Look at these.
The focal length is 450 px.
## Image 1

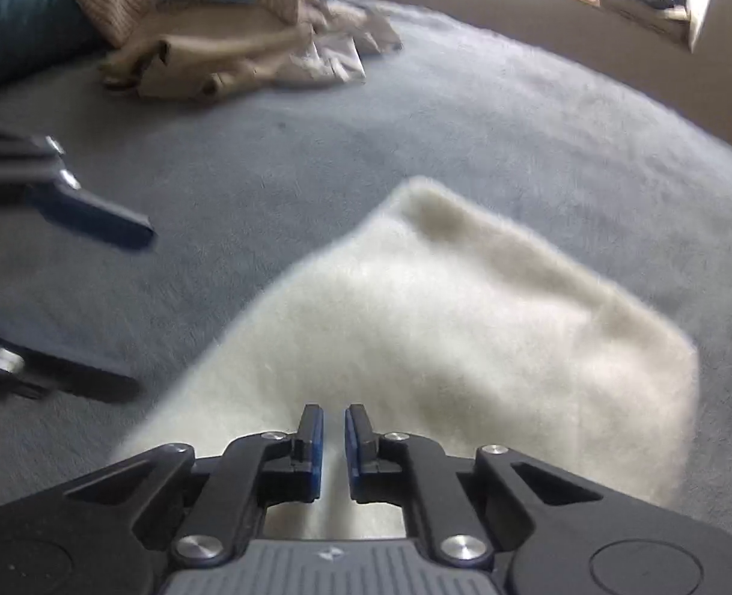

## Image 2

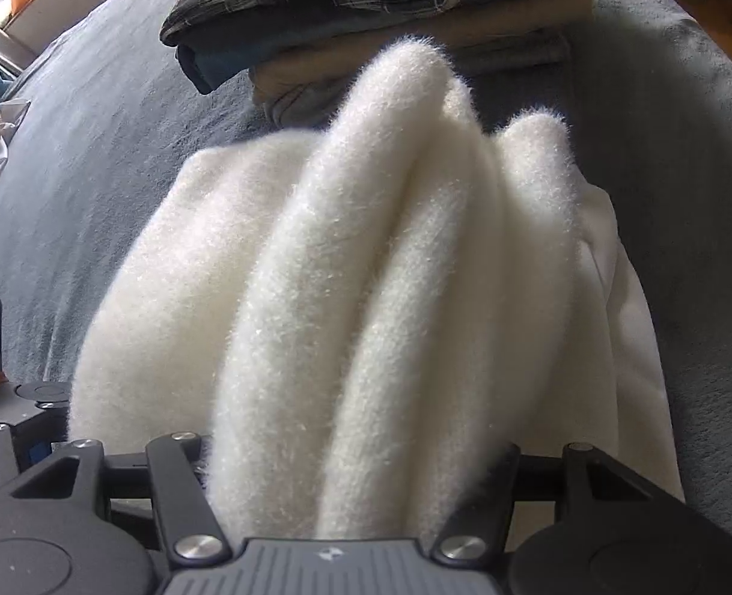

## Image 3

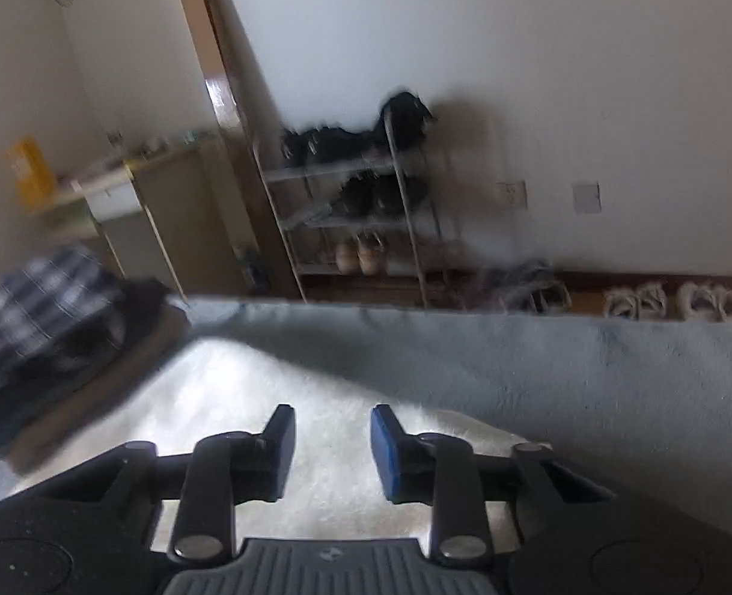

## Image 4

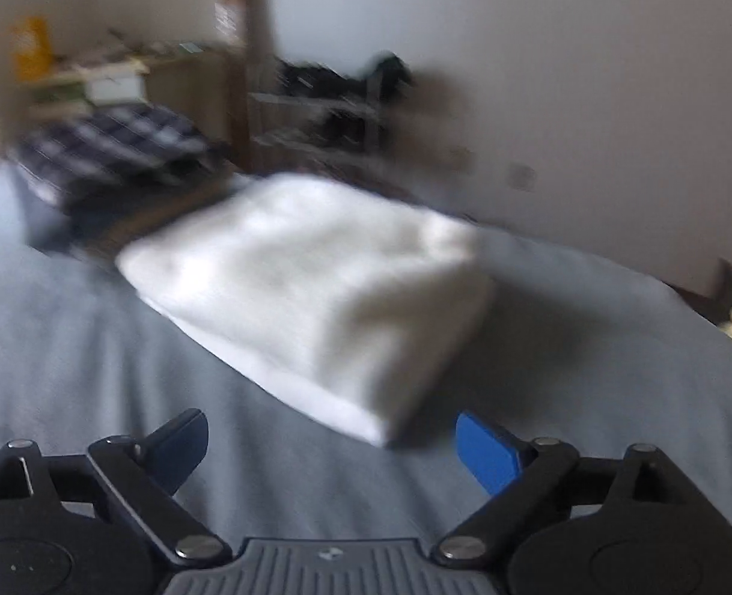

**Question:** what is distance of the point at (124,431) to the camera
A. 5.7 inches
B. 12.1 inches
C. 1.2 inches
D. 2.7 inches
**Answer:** B.

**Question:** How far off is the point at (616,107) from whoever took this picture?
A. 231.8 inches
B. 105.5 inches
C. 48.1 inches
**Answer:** C.

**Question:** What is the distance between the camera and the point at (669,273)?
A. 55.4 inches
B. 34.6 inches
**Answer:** A.

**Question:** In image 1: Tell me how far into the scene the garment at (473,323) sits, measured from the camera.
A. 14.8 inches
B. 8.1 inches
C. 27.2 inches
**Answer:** B.

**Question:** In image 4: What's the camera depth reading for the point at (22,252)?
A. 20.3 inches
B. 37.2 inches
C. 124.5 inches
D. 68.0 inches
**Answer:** A.

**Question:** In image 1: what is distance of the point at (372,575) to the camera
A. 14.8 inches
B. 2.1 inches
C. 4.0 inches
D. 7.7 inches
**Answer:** B.

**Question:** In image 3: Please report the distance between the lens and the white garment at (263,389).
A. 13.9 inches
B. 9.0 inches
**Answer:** B.

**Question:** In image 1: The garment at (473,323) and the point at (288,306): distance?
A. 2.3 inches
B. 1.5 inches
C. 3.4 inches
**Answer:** C.

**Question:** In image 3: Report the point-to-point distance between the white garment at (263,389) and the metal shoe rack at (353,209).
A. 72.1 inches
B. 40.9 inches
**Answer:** B.

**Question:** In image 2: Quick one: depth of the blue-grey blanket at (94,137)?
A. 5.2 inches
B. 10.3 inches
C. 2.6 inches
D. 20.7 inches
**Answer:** D.

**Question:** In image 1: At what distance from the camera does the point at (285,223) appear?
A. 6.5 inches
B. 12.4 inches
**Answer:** B.

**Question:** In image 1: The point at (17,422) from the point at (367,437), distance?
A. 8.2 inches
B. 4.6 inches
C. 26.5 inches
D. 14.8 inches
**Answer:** A.

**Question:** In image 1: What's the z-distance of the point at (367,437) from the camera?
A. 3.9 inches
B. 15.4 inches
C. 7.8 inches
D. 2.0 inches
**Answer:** A.

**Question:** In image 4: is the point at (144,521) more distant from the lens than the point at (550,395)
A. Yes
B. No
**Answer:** B.

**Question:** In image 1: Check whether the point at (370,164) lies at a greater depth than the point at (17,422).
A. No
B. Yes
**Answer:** B.

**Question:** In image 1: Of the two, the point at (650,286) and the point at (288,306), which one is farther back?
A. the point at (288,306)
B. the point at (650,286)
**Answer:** B.

